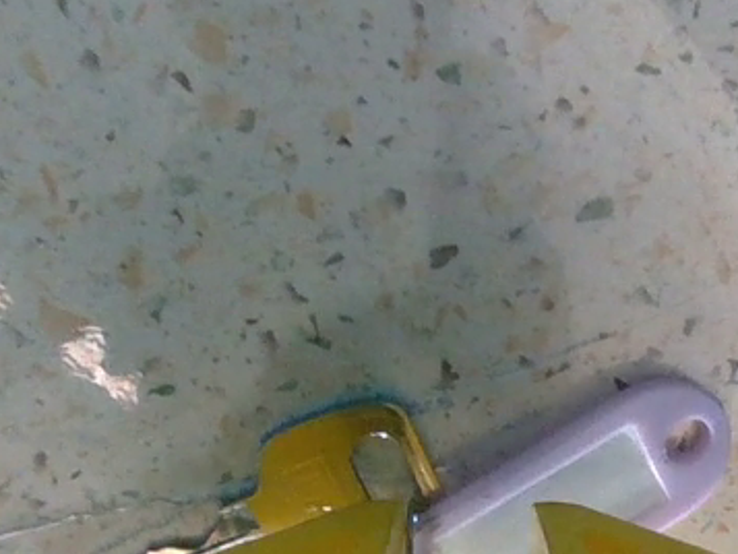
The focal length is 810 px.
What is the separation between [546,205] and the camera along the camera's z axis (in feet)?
0.302

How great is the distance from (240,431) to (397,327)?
2.3cm

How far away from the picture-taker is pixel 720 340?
0.327 feet

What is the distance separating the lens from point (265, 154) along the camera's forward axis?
3.49 inches

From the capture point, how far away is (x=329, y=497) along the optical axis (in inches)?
4.00

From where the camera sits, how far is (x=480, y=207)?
0.301 feet

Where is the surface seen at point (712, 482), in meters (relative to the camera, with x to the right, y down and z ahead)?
(0.047, 0.028, 0.107)

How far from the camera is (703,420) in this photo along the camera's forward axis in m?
0.102

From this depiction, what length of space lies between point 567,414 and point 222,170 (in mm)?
52

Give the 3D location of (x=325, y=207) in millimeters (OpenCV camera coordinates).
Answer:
(-5, -8, 91)

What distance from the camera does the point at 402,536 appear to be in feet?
0.293

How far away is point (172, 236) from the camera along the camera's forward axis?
9.1 centimetres

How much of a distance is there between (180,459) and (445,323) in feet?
0.117

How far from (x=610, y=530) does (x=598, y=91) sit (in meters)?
0.047

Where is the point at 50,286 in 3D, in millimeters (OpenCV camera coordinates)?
(-35, 1, 92)

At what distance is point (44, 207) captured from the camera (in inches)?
3.51

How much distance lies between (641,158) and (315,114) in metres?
0.038

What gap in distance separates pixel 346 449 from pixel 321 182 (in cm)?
3.3
